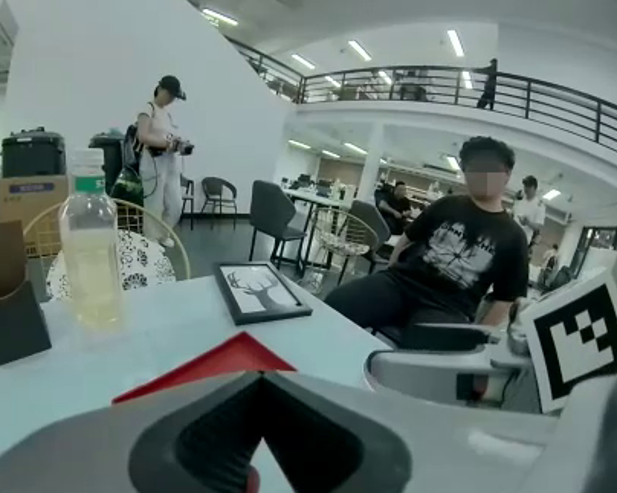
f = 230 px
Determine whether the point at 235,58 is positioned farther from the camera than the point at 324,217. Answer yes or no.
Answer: yes
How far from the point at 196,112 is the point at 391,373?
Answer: 3.26 meters
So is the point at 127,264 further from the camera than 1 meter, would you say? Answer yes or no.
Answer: no
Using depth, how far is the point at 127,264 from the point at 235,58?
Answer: 3.36 meters
